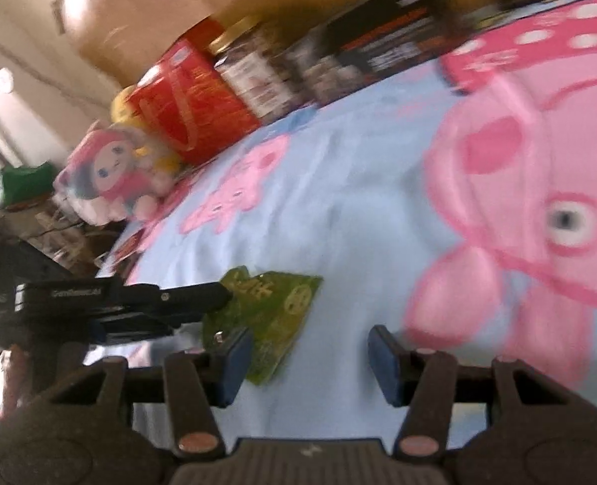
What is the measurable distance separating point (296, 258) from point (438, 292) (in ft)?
0.357

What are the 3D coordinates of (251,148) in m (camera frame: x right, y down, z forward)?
(-0.064, -0.128, 0.492)

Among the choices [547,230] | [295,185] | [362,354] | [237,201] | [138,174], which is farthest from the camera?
[138,174]

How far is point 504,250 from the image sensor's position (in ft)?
0.458

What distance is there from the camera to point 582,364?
0.091m

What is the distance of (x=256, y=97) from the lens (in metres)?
0.506

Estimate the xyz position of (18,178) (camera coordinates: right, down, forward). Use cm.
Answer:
(-74.7, -17.3, 77.2)

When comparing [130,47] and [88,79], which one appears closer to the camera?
[130,47]

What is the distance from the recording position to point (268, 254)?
26.7 centimetres

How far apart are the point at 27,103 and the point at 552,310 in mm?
1058

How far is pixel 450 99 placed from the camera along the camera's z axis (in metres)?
0.242

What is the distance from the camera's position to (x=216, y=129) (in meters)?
0.591

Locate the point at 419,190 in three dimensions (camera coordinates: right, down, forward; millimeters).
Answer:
(68, -30, 200)

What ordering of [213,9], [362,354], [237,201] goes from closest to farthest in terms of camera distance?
[362,354]
[237,201]
[213,9]

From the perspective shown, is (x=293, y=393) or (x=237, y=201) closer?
(x=293, y=393)

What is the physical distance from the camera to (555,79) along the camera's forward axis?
0.175 metres

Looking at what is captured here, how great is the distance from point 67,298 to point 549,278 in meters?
0.253

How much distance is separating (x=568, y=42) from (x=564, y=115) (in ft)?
0.331

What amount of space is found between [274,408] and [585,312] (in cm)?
14.4

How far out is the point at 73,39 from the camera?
2.183 feet

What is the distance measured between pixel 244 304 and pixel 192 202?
0.298 meters

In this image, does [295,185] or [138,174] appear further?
[138,174]

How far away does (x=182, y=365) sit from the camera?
0.280 feet
